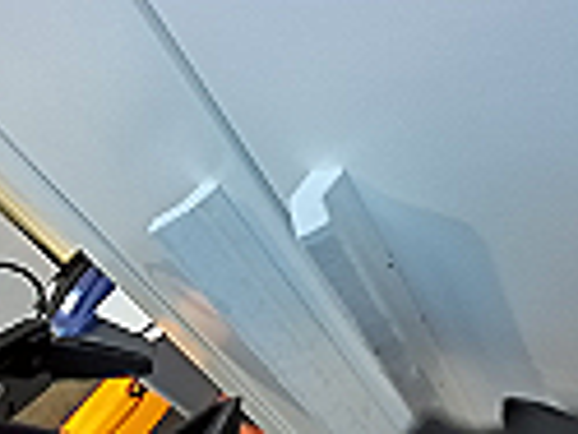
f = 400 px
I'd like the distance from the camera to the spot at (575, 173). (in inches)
3.1 inches
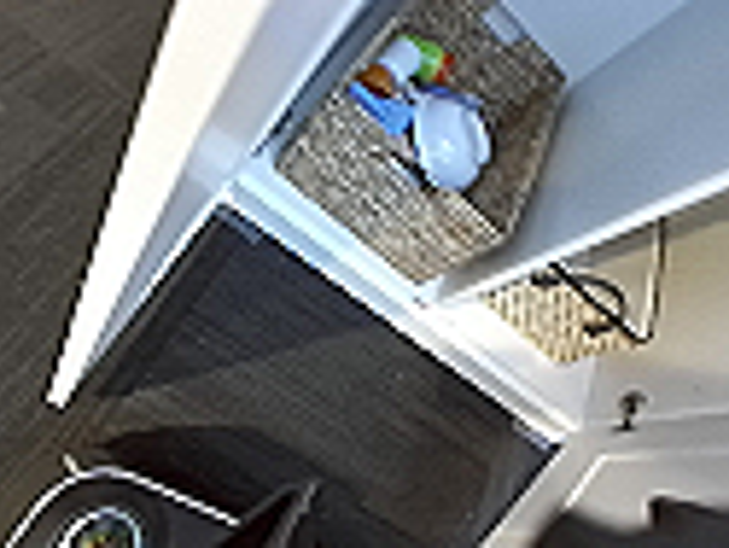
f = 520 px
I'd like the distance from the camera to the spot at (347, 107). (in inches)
25.9 inches
